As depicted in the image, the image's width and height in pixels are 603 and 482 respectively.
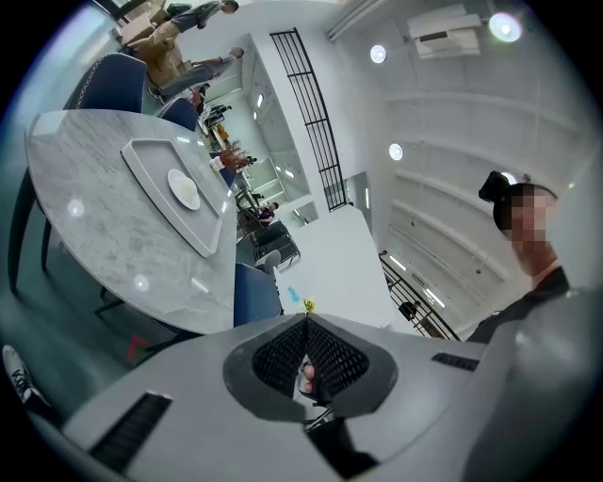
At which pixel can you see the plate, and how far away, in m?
(184, 189), 0.377 m

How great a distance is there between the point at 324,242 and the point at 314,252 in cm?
46.7

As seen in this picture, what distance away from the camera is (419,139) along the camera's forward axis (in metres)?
2.975

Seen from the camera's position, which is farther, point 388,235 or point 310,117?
point 388,235

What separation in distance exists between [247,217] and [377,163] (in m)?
4.704

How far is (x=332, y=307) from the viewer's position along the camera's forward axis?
8.826 feet

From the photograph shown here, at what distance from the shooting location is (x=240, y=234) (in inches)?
122.55

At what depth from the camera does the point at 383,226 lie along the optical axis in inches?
242.33

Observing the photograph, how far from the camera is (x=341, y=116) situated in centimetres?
332.5

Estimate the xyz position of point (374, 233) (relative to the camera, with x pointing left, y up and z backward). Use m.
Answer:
(-3.331, 0.379, -6.350)

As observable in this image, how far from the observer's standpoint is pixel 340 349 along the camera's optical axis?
0.069 meters

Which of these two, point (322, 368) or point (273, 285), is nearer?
point (322, 368)

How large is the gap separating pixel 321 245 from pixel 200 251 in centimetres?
370.0

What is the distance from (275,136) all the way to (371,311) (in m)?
5.773

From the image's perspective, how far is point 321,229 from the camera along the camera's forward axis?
4.471 metres

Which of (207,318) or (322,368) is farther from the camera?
(207,318)

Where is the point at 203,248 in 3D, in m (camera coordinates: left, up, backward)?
(0.281, -0.017, -0.352)

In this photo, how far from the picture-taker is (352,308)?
101.19 inches
